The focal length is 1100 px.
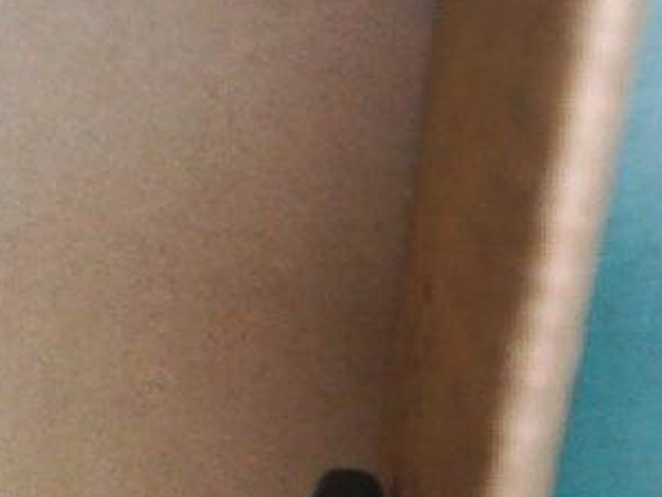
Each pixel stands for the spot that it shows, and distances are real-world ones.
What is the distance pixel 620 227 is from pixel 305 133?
0.047 m

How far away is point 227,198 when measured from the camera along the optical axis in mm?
158

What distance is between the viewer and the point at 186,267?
0.161 metres

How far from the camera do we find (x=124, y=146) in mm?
158

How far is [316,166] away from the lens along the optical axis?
0.155m

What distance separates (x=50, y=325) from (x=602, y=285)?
81mm

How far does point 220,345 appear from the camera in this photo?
16.3 centimetres

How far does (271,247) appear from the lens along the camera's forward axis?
159 mm

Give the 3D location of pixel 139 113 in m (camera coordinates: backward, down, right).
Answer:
(-0.157, -0.019, -0.027)

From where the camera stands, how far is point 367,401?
162 millimetres

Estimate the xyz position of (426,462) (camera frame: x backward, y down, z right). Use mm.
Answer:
(-91, 18, 8)

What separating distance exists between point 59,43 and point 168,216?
2.8 centimetres

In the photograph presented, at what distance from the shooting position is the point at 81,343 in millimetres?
165
